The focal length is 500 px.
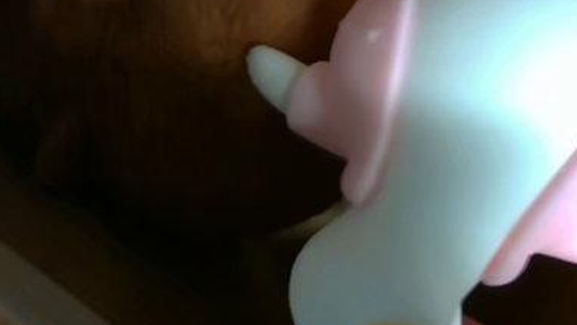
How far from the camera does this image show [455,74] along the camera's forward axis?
0.230ft

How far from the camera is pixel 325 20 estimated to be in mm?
106

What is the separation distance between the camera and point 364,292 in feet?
0.237

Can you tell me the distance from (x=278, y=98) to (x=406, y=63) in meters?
0.032

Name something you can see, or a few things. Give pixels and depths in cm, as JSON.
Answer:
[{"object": "brown plush", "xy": [165, 51], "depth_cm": 11.0}]

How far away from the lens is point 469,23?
7.0 cm

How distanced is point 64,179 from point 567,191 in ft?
0.358

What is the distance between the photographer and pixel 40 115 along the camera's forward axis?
0.125 metres

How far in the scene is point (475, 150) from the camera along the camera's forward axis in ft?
0.231

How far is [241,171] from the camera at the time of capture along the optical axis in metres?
0.115

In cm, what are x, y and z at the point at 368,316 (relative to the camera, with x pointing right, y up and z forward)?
(1.2, -2.2, 7.1)

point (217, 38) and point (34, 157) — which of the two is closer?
point (217, 38)

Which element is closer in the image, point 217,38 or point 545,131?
point 545,131

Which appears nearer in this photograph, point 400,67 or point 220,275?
point 400,67

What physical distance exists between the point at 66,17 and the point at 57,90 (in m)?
0.017

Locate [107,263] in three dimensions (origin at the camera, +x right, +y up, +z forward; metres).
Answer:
(-0.040, -0.023, 0.120)

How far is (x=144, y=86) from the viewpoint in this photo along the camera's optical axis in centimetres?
11.2
